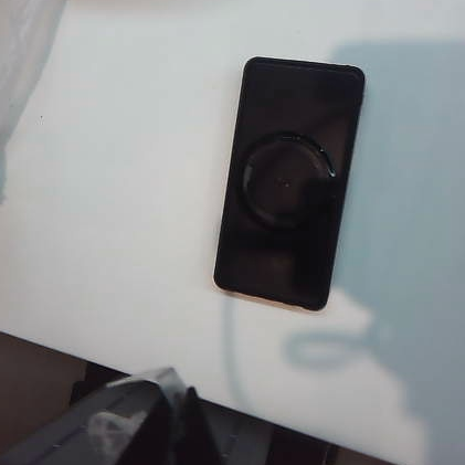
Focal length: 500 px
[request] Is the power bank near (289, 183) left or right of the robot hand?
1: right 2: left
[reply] 1
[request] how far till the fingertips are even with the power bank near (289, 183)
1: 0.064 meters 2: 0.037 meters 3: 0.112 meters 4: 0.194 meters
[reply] 4
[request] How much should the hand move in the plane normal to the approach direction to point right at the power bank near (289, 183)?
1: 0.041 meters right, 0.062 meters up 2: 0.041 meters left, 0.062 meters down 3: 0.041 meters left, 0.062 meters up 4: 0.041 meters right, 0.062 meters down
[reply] 4
